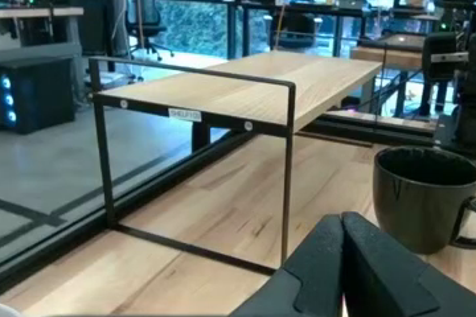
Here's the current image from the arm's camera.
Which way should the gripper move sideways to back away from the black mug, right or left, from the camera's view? Left
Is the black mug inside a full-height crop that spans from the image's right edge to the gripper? Yes
